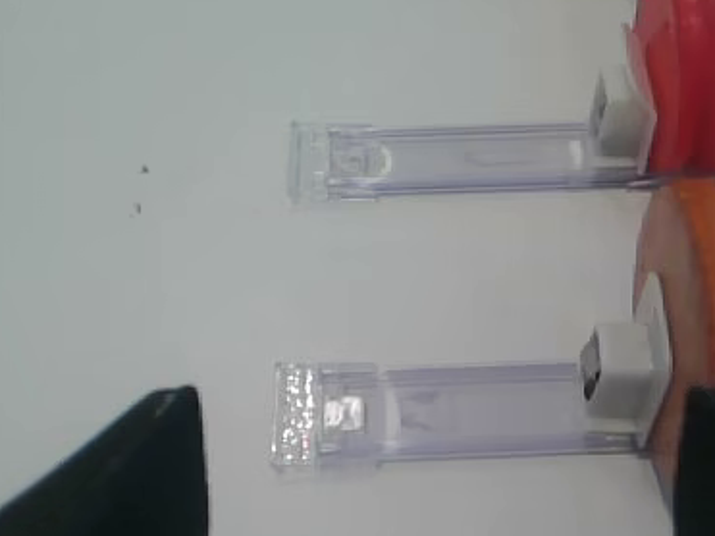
Input: What's the z-distance of the spot at 426,477 from the camera in mm? Roughly is fine. Reply in plain English.
Output: The camera is 329 millimetres from the spot at 426,477.
Input: What's the camera depth reading for the spot at 359,47 in mm? Roughly is fine. Reply in plain English.
Output: The camera is 445 millimetres from the spot at 359,47.
Input: What's the distance to the spot at 311,24 from the camera position in mm? Roughly is fine. Reply in plain English.
Output: Somewhere near 457 millimetres.
Input: How far do you reckon the spot at 569,153 is from the spot at 282,301 in mm? Roughly is fine. Reply in plain English.
Output: roughly 134 millimetres
